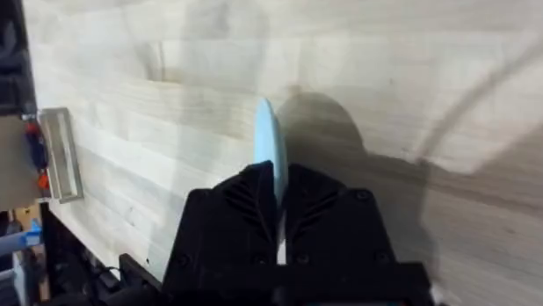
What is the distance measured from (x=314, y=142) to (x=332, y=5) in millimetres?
99

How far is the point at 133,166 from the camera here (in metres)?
0.477

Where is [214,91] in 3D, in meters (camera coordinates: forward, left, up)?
(0.324, 0.057, 0.063)

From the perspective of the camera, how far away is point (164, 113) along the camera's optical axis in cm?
39.5

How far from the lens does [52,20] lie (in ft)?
2.010

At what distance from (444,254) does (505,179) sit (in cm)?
6.0

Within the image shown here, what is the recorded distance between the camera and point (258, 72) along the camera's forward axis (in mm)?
278

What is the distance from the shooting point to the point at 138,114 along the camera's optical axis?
1.449ft

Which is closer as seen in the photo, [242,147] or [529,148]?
[529,148]

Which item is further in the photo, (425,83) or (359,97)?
(359,97)

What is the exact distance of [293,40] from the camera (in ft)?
0.813

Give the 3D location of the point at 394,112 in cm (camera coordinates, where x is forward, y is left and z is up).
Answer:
(20.6, -7.9, 2.6)

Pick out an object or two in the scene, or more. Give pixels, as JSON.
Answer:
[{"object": "plate", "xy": [267, 156]}]

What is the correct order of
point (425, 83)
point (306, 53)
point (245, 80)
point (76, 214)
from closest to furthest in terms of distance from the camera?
point (425, 83)
point (306, 53)
point (245, 80)
point (76, 214)

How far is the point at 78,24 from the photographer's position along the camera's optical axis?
530 mm

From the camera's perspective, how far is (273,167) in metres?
0.184

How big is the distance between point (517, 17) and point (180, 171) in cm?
34.3

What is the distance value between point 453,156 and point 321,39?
119 mm
